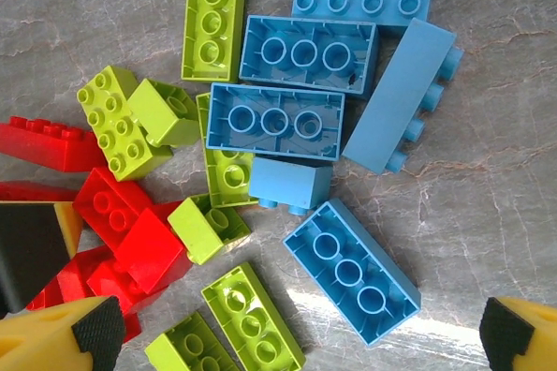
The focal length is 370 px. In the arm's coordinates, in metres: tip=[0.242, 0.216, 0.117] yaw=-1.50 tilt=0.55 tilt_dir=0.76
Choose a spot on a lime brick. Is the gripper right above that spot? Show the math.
Lime brick: pixel (270, 352)
Spot straight below the gripper: (366, 244)
Error right in the image ≈ -0.056 m
Error up in the image ≈ -0.067 m
Image right, in the arm's axes = (cos(yaw), sin(yaw)) = (cos(-1.50), sin(-1.50)) = (0.071, -0.997)
Image up, in the arm's axes = (-sin(yaw), cos(yaw)) = (0.997, 0.071)
Move = error right · image right + error up · image up = -0.056 · (0.071, -0.997) + (-0.067) · (0.997, 0.071) = (-0.071, 0.051) m
Target = tip + move = (0.242, 0.216) + (-0.071, 0.051) = (0.171, 0.267) m
Distance to move = √((-0.071)² + 0.051²) = 0.087 m
Lined up (within 0.02 m)? 0.087 ≥ 0.02, so no
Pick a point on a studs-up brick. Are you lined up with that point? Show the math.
Studs-up brick: pixel (64, 148)
Spot straight below the gripper: (366, 244)
Error right in the image ≈ -0.178 m
Error up in the image ≈ 0.048 m
Image right, in the arm's axes = (cos(yaw), sin(yaw)) = (cos(-1.50), sin(-1.50)) = (0.071, -0.997)
Image up, in the arm's axes = (-sin(yaw), cos(yaw)) = (0.997, 0.071)
Move = error right · image right + error up · image up = -0.178 · (0.071, -0.997) + 0.048 · (0.997, 0.071) = (0.035, 0.181) m
Target = tip + move = (0.242, 0.216) + (0.035, 0.181) = (0.277, 0.397) m
Distance to move = √(0.035² + 0.181²) = 0.184 m
Lined up (within 0.02 m)? 0.184 ≥ 0.02, so no
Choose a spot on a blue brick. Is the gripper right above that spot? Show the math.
Blue brick: pixel (373, 295)
Spot straight below the gripper: (366, 244)
Error right in the image ≈ 0.003 m
Error up in the image ≈ -0.024 m
Image right, in the arm's axes = (cos(yaw), sin(yaw)) = (cos(-1.50), sin(-1.50)) = (0.071, -0.997)
Image up, in the arm's axes = (-sin(yaw), cos(yaw)) = (0.997, 0.071)
Move = error right · image right + error up · image up = 0.003 · (0.071, -0.997) + (-0.024) · (0.997, 0.071) = (-0.024, -0.005) m
Target = tip + move = (0.242, 0.216) + (-0.024, -0.005) = (0.218, 0.211) m
Distance to move = √((-0.024)² + (-0.005)²) = 0.025 m
Lined up (within 0.02 m)? 0.025 ≥ 0.02, so no
